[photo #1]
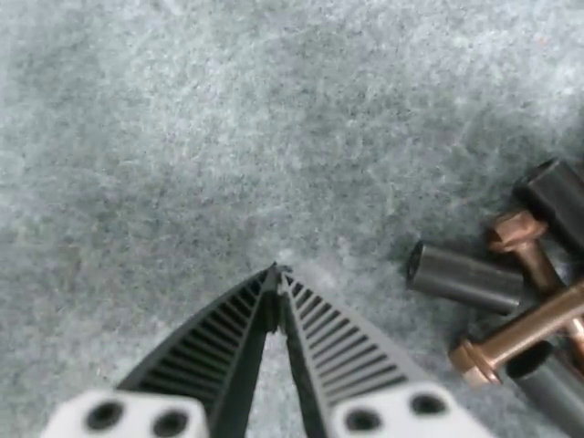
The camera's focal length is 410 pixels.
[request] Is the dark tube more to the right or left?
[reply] right
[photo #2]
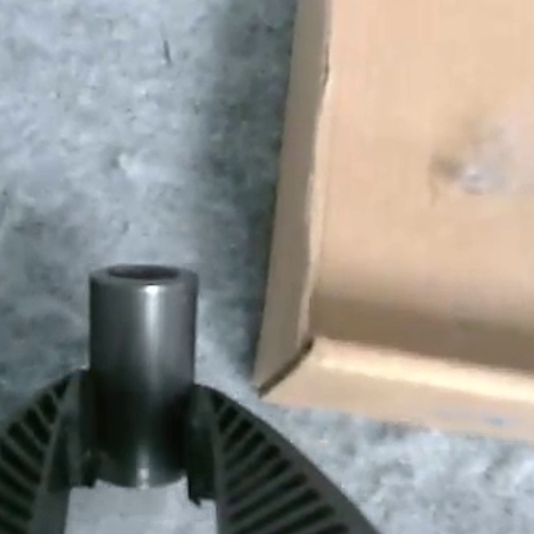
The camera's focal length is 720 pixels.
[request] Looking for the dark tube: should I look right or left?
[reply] left
